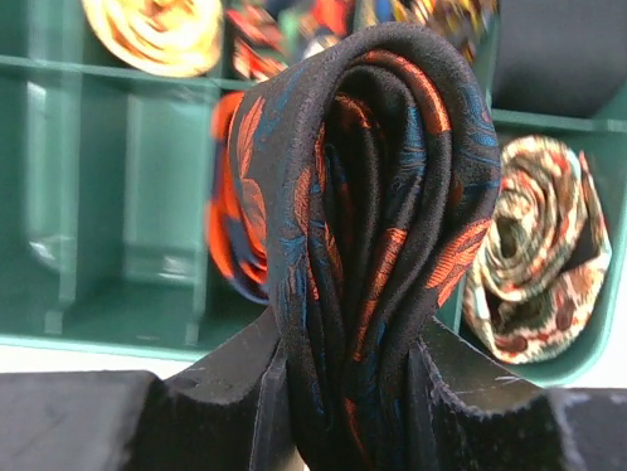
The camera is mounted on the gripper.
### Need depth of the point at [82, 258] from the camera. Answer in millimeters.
240 millimeters

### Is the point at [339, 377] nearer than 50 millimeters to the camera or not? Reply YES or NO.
NO

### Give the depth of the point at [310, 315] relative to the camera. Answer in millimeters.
88 millimeters

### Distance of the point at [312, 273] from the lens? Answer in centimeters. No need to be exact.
9 centimeters

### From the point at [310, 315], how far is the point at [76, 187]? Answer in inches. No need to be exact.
7 inches

